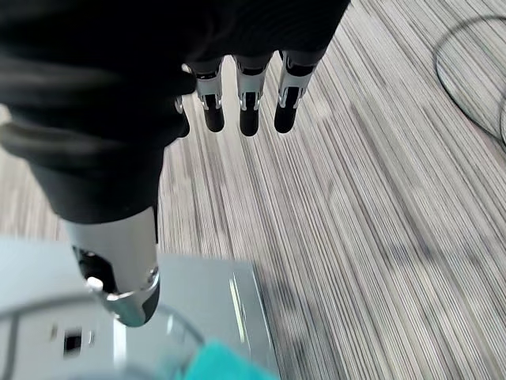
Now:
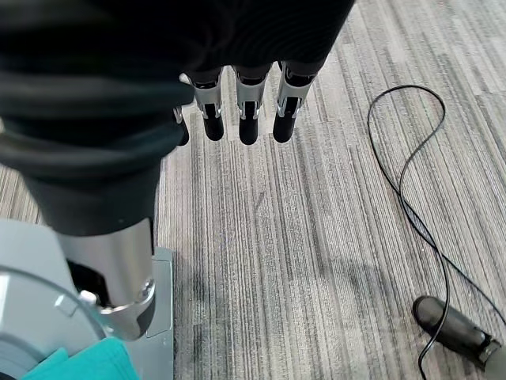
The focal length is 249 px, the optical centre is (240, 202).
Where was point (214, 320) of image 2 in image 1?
[313, 330]
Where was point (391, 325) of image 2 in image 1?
out of view
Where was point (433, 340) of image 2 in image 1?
out of view
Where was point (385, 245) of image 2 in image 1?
[502, 207]
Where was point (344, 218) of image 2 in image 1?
[439, 187]
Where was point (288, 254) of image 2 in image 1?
[380, 244]
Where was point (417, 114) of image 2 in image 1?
[494, 46]
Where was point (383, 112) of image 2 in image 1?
[452, 57]
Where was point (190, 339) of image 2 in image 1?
[291, 354]
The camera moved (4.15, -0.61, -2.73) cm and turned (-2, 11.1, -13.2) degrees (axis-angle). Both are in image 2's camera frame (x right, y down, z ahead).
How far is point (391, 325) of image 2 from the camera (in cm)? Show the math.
Same point in image 1: out of view, so can't triangulate
Depth ~ 46.3 cm
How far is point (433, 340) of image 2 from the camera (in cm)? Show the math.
Same point in image 1: out of view, so can't triangulate
Depth ~ 44.6 cm
